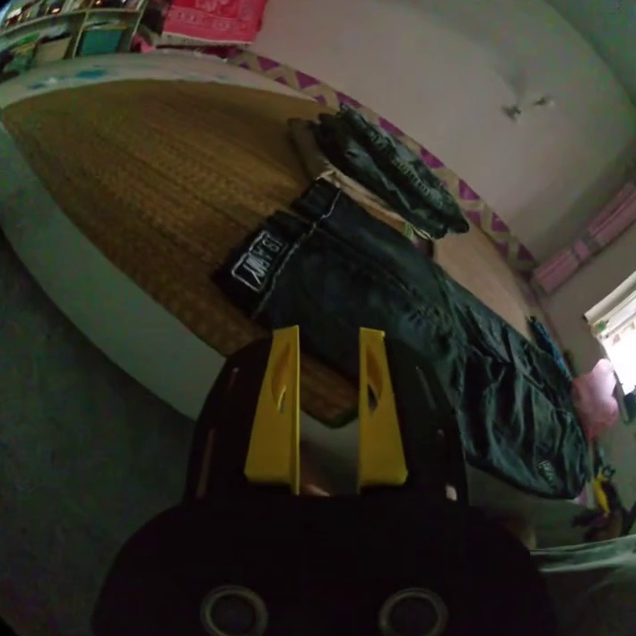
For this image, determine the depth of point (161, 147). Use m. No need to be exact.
0.35 m.
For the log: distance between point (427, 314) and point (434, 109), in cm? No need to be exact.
239 cm.
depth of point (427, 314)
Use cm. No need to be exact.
43 cm.
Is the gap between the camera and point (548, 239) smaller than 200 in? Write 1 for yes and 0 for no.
1
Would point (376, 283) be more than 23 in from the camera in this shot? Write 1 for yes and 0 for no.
0
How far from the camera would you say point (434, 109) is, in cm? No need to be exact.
167 cm.
